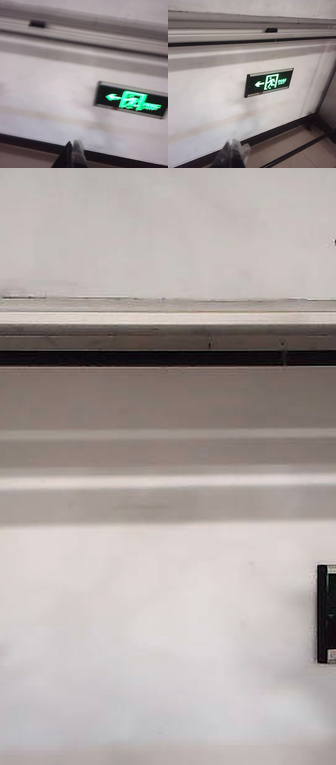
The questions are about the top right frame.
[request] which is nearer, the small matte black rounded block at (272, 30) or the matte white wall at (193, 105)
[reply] the small matte black rounded block
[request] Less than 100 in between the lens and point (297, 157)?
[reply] yes
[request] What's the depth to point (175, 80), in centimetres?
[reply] about 71.9 cm
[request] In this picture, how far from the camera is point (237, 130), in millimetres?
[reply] about 1159 mm
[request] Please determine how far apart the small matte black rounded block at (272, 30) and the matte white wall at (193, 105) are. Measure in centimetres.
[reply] about 59.4 cm
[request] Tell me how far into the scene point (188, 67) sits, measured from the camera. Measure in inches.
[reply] about 28.5 in
